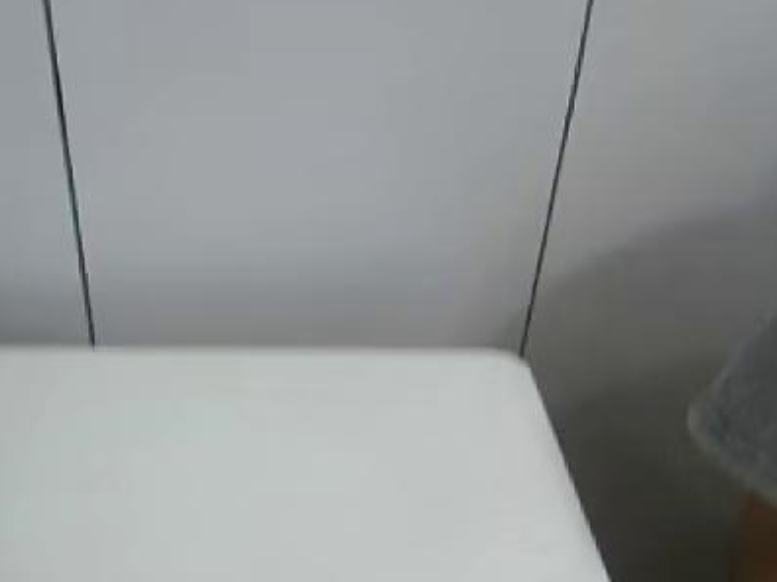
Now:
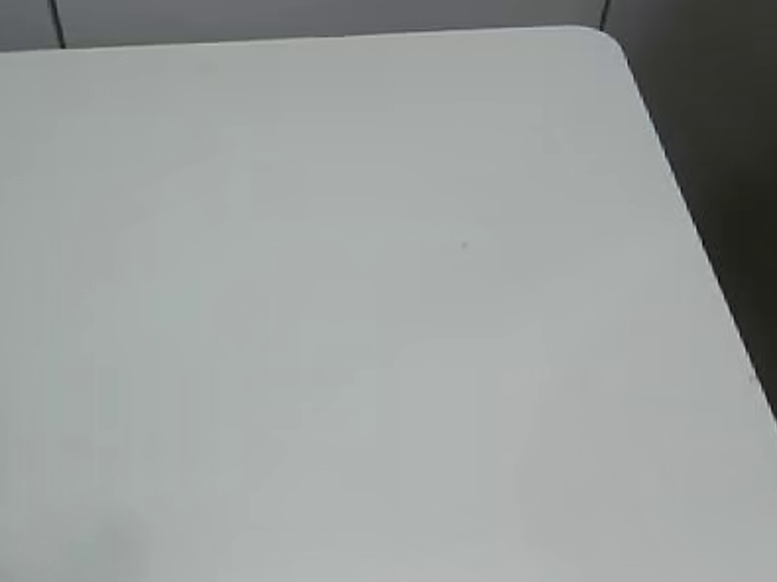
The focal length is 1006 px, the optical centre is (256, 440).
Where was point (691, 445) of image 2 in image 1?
out of view
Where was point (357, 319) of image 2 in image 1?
[307, 543]
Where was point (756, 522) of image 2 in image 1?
out of view
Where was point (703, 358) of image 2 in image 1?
out of view
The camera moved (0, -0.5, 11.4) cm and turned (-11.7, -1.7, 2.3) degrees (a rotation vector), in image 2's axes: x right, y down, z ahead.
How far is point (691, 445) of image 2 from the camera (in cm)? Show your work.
In image 1: out of view, so can't triangulate
Depth ~ 42.4 cm
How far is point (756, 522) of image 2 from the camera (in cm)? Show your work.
In image 1: out of view, so can't triangulate
Depth ~ 39.9 cm
